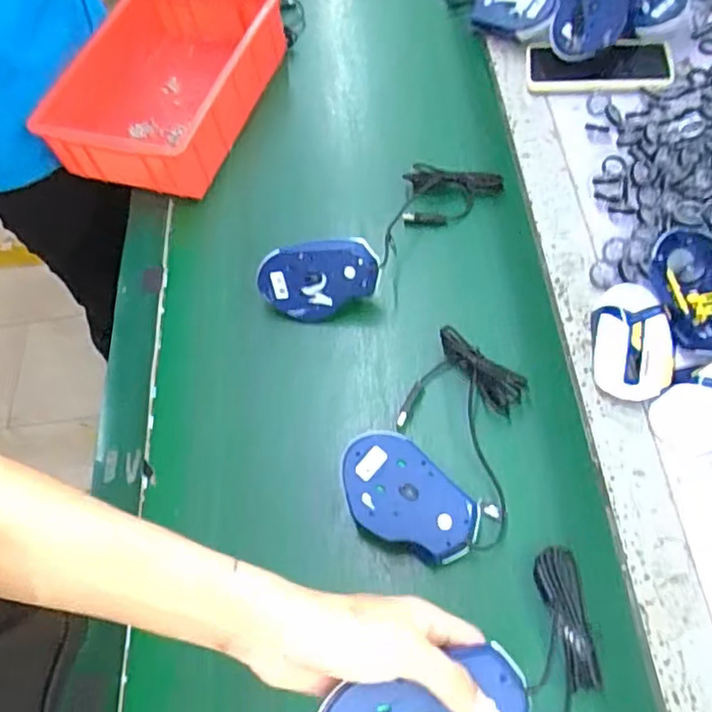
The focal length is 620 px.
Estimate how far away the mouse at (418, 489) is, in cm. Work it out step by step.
Opposite edges: (348, 445), (462, 554)
Actual span across the line of sight ≈ 13.0 cm
Span in the image = √((462 − 348)² + (554 − 445)²) = 158 px
Distance from the camera = focal length × actual span / span in the image = 620 × 13.0 / 158 = 51.0 cm
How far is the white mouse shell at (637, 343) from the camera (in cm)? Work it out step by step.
Opposite edges: (632, 284), (632, 402)
Actual span across the line of sight ≈ 10.6 cm
Span in the image = 402 − 284 = 118 px
Distance from the camera = focal length × actual span / span in the image = 620 × 10.6 / 118 = 55.7 cm
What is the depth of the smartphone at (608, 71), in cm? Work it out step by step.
Opposite edges: (525, 69), (673, 64)
Actual span across the line of sight ≈ 17.5 cm
Span in the image = √((673 − 525)² + (69 − 64)²) = 148 px
Distance from the camera = focal length × actual span / span in the image = 620 × 17.5 / 148 = 73.3 cm
